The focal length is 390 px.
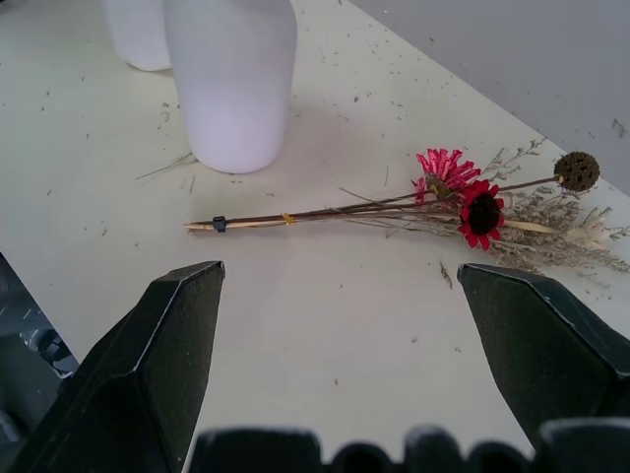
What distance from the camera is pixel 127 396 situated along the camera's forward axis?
58 millimetres

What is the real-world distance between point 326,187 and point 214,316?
0.218m

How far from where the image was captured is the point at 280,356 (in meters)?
0.235

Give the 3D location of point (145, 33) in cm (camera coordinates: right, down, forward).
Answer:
(-13.1, -15.9, 30.4)

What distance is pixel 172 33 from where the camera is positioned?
22.0cm

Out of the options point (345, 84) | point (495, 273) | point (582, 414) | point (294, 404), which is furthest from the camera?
point (345, 84)

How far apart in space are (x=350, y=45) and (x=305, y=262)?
0.260 metres

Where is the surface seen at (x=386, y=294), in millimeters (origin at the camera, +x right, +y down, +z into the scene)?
(52, 40, 268)

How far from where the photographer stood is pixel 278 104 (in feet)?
0.839

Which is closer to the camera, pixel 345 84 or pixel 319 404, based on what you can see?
pixel 319 404

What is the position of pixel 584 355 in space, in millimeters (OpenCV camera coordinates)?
(44, 19, 62)

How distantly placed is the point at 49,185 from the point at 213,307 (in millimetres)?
239

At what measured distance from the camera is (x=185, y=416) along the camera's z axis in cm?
7.3

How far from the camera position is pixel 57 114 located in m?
0.299

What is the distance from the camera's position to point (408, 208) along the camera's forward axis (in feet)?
0.904

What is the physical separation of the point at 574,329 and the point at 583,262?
0.959ft

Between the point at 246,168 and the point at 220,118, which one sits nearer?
the point at 220,118

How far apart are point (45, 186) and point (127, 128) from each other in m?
0.073

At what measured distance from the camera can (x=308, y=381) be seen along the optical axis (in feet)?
0.756

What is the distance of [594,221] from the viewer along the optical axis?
303mm

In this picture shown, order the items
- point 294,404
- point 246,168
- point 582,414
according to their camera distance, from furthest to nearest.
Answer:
point 246,168
point 294,404
point 582,414

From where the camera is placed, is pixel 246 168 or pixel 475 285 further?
pixel 246 168

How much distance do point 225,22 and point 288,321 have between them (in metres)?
0.174
